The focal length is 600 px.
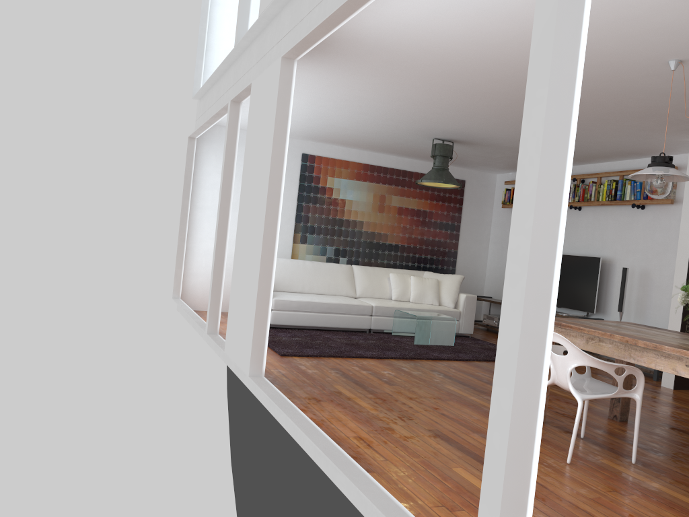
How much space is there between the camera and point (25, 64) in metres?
7.64

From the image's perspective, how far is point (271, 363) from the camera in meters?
5.19

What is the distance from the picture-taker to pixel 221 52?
796 cm

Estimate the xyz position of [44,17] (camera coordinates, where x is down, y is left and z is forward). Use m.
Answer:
(-3.06, 3.82, 7.60)

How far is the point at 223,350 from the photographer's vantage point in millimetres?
4679

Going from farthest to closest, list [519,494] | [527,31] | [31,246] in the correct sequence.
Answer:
1. [31,246]
2. [527,31]
3. [519,494]

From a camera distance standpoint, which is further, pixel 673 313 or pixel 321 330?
pixel 321 330

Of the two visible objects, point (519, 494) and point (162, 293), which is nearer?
point (519, 494)

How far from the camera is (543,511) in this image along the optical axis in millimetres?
2672

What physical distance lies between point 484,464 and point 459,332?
6.51 m

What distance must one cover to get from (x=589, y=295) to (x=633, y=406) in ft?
8.96

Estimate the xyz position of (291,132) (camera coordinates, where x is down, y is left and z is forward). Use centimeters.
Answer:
(-168, 71, 795)

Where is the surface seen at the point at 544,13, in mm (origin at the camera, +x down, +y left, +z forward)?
(-633, -516, 1543)

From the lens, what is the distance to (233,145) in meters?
5.33

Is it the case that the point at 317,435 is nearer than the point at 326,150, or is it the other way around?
the point at 317,435

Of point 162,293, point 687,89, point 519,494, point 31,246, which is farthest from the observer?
point 162,293

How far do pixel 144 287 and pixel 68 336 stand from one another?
4.37 feet

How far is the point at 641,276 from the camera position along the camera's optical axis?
23.2 feet

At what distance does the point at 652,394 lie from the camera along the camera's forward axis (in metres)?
5.62

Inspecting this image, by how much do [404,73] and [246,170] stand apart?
4.89 feet

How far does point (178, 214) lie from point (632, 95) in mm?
6749

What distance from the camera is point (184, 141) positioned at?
9.32 meters

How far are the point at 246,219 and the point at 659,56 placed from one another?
296 cm
